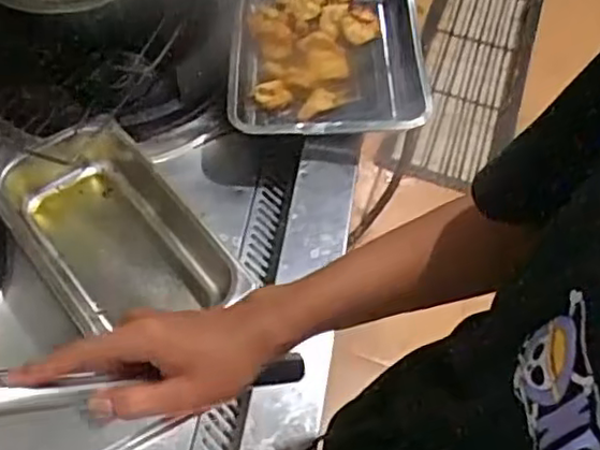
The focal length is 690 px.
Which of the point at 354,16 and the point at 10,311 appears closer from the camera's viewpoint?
the point at 10,311

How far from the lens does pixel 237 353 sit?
457 mm

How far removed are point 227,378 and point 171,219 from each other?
0.38 m

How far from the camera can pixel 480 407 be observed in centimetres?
46.2

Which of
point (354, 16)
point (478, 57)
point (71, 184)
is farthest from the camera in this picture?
point (478, 57)

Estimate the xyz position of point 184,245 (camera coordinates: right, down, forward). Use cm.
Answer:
(-13.4, 2.4, 79.5)

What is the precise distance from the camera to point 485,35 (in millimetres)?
2317

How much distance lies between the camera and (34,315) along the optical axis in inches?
29.37

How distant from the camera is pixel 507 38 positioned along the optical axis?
7.659 feet

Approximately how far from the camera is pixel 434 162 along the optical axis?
1.92 meters

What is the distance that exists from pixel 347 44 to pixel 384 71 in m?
0.07

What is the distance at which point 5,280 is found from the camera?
0.76 meters

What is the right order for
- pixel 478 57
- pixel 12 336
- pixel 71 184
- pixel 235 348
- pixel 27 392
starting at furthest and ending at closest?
pixel 478 57 > pixel 71 184 > pixel 12 336 > pixel 235 348 > pixel 27 392

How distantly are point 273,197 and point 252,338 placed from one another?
446 mm

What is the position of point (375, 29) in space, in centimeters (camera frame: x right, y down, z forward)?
(10.5, -27.5, 98.5)

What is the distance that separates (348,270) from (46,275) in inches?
16.03

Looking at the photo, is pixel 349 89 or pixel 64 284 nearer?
pixel 64 284

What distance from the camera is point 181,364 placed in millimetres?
438

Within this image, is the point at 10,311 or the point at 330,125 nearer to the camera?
the point at 10,311

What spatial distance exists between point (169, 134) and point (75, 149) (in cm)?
13.3

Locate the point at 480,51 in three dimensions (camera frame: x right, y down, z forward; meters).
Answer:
(0.580, -0.560, 2.260)

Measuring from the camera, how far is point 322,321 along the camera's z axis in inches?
19.26

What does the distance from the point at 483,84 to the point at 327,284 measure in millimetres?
1801
